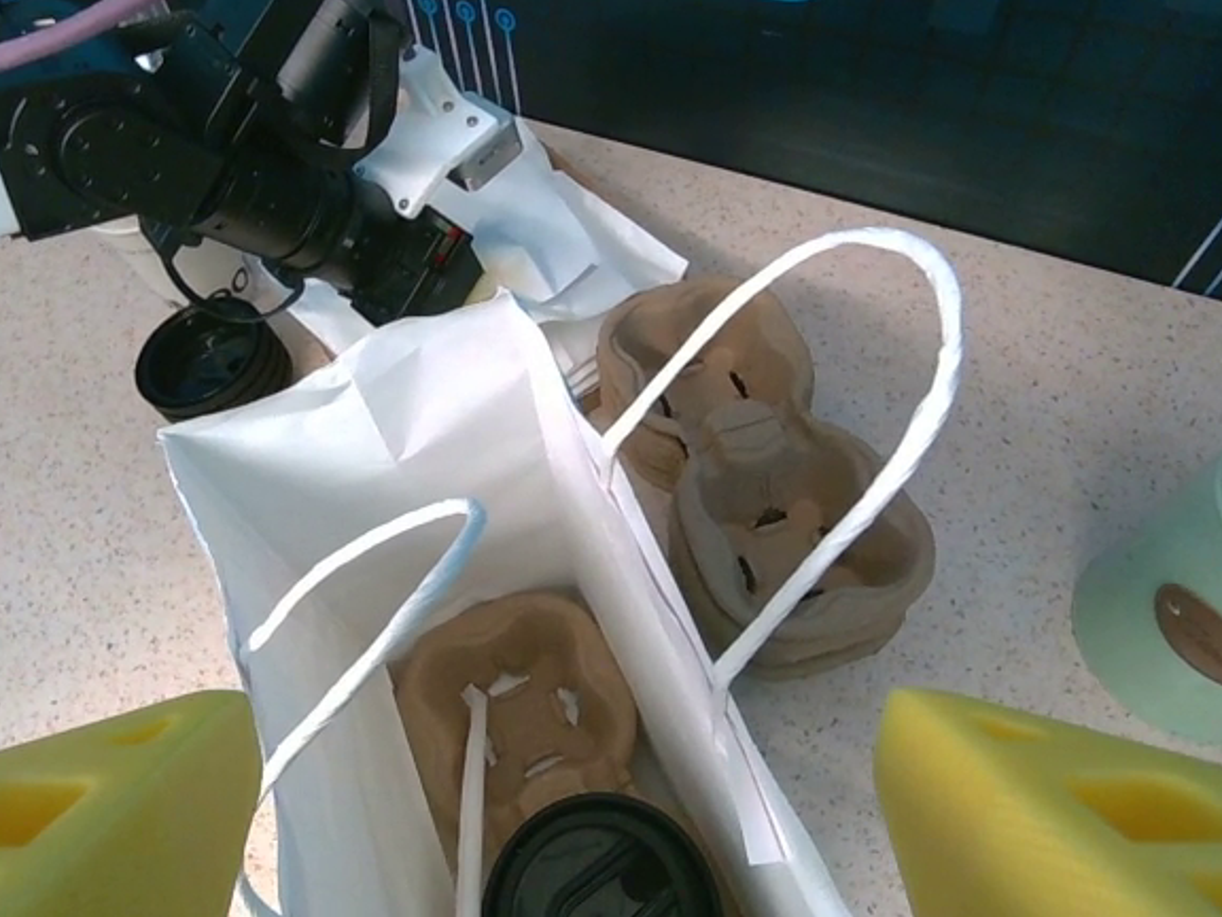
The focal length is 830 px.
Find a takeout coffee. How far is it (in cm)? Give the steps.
Pixel: (601, 871)
Edges: (499, 857), (703, 857)
Apparent size = 703 - 499 = 204 px
Physical size ≈ 7.6 cm
Distance = focal length × physical size / apparent size = 830 × 7.6 / 204 = 30.9 cm
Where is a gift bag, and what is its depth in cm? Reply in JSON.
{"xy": [380, 436], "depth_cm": 26.6}
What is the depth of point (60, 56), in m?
0.278
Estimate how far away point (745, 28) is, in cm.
55.0
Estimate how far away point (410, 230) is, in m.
0.422
